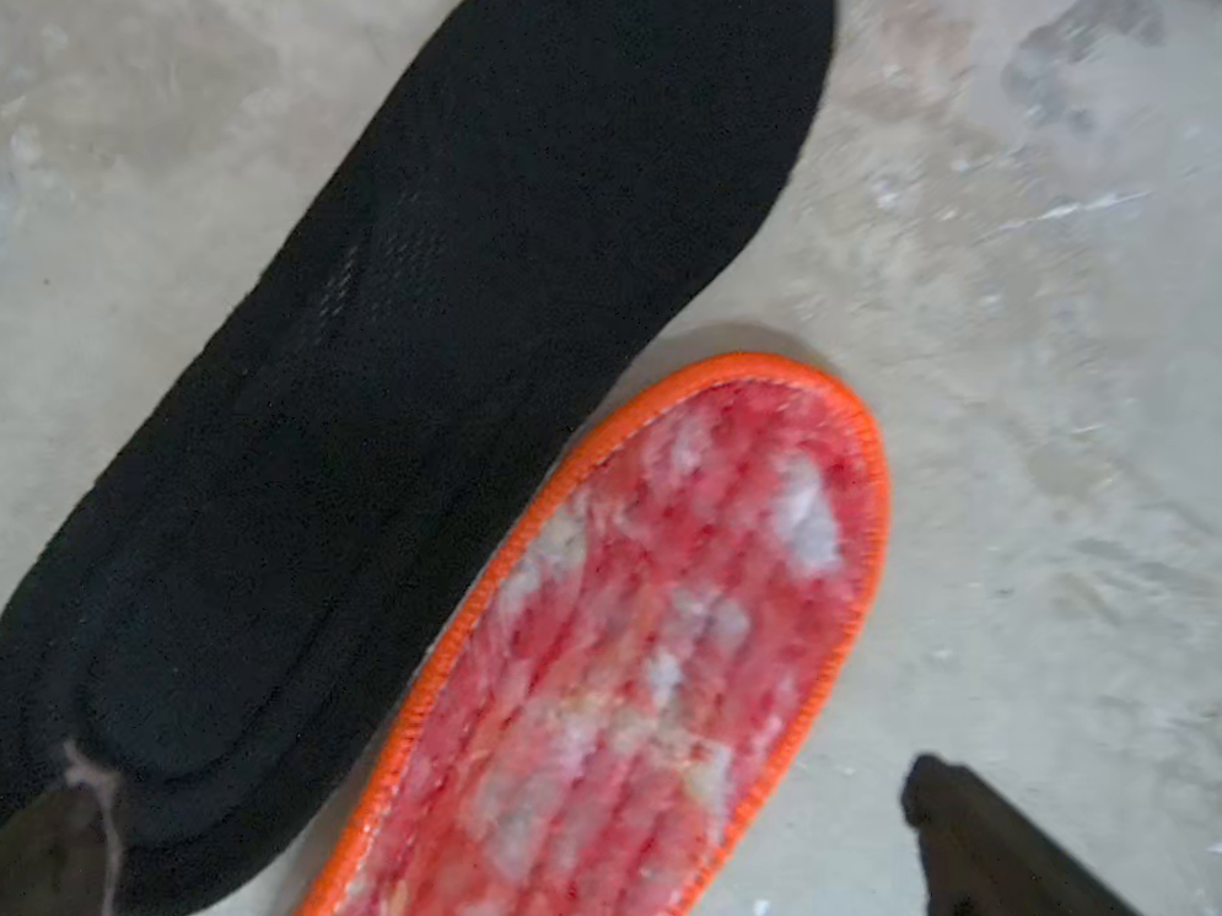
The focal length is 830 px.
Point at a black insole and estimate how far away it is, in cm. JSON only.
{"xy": [565, 171], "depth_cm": 17.8}
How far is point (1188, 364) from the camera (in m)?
0.207
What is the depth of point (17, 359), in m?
0.158
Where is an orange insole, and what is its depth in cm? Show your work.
Pixel: (623, 688)
Opposite edges: (416, 684), (711, 875)
Size in the image = √((711 − 416)² + (875 − 684)²) = 351 px
Real size ≈ 6.7 cm
Distance = focal length × real size ÷ size in the image = 830 × 6.7 ÷ 351 = 15.8 cm
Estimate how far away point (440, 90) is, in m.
0.175
